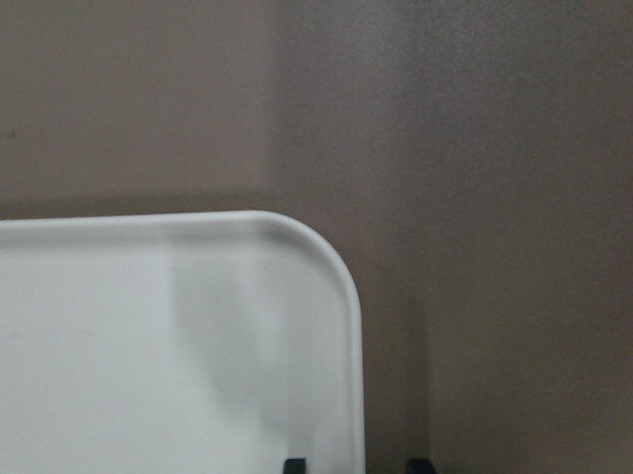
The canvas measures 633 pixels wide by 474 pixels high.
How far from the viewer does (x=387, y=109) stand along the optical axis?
0.501 ft

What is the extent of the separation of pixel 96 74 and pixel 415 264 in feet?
0.450

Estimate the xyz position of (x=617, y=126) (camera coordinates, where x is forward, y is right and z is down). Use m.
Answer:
(0.140, 0.092, -0.034)

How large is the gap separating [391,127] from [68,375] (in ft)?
0.481

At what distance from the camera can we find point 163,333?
0.535 feet

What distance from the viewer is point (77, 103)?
0.174 m

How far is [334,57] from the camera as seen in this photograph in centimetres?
15.5

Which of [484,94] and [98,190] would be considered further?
[98,190]

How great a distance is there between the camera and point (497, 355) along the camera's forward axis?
0.494 ft

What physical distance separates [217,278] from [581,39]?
0.141 meters

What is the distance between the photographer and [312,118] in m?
0.158

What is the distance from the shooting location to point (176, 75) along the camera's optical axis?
166 mm

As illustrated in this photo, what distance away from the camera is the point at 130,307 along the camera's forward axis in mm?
165

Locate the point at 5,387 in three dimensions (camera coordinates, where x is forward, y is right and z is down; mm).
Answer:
(172, -118, 58)

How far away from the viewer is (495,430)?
0.498 feet

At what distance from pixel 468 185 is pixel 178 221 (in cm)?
9.9

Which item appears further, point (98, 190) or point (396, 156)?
point (98, 190)

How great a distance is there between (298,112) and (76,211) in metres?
0.094

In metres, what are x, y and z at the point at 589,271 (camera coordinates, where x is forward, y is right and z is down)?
(0.144, 0.086, 0.011)

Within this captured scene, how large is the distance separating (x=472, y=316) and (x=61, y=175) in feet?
0.526

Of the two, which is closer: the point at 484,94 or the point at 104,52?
the point at 484,94
